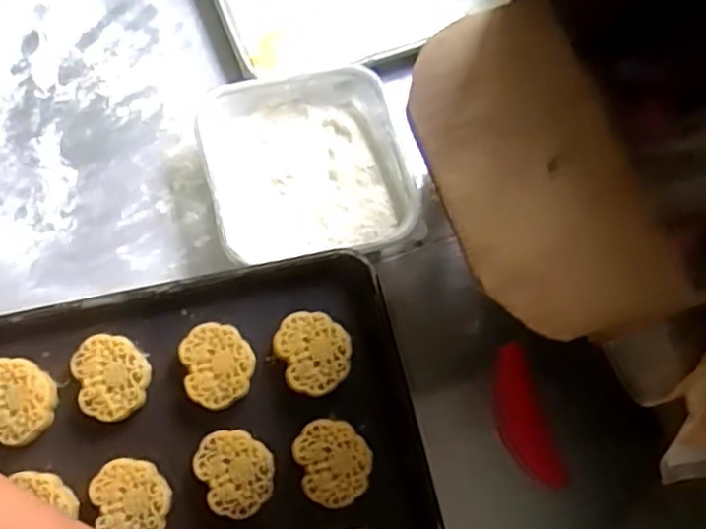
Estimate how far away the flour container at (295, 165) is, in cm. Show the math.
Endpoints: (206, 181), (404, 153)
Physical size ~ 16.4 cm
Size in the image = sqrt((404 - 206)**2 + (181 - 153)**2) = 200 px
Focal length ~ 730 px
Distance from the camera = focal length * physical size / size in the image = 730 * 16.4 / 200 = 59.9 cm
